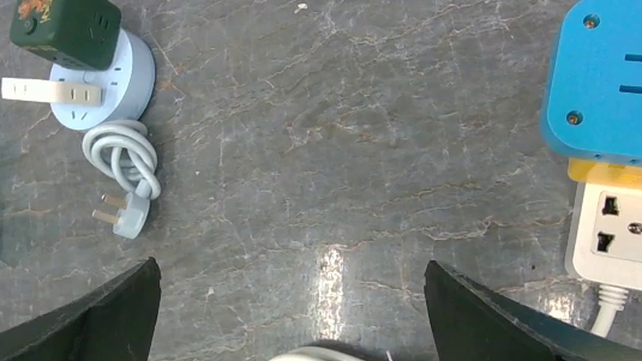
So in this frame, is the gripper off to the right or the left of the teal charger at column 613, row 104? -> left
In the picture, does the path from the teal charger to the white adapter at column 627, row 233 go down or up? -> down
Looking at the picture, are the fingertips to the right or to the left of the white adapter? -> left
